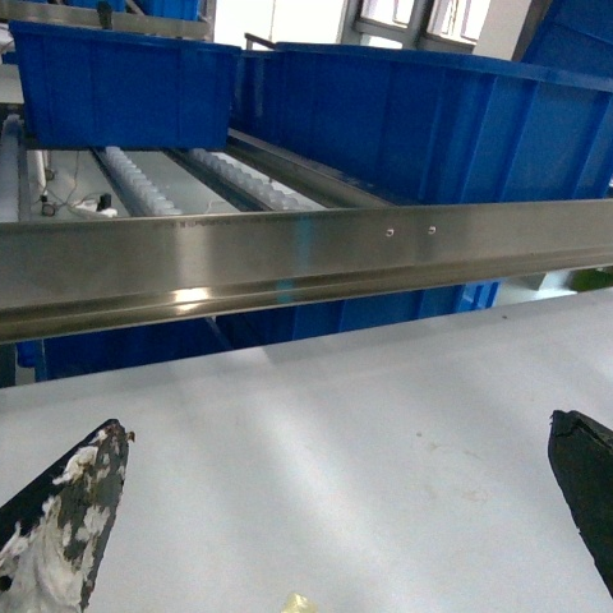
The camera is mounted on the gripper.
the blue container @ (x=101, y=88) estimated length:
12 in
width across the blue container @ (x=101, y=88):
7 in
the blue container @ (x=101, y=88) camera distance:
31 in
